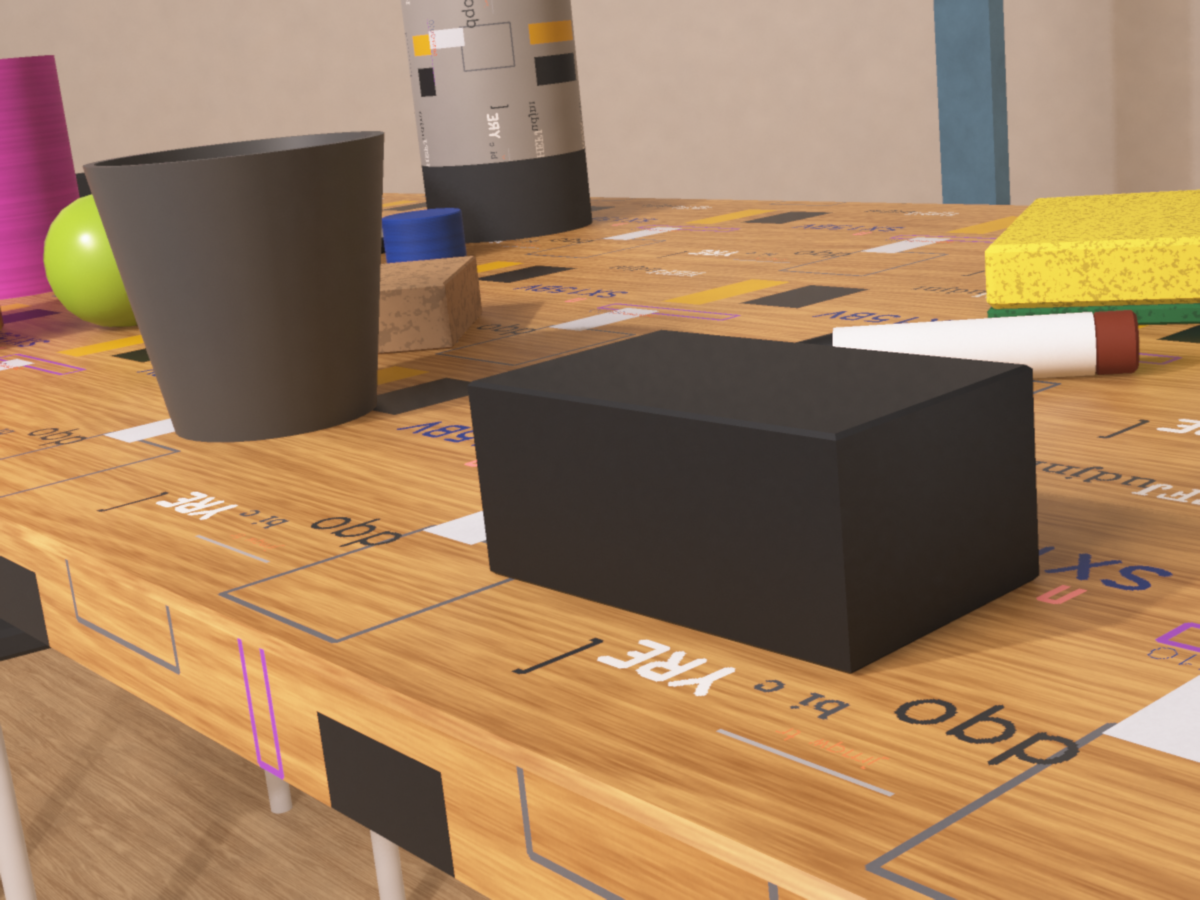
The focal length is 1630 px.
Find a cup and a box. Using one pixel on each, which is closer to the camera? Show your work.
Cup: pixel (253, 278), depth ≈ 43.1 cm
Box: pixel (764, 487), depth ≈ 25.5 cm
Depths: 25.5 < 43.1
Answer: box
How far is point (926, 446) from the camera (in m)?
0.257
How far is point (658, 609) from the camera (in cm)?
28.1
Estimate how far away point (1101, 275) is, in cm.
48.0
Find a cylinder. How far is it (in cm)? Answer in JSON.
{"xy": [424, 235], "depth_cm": 76.7}
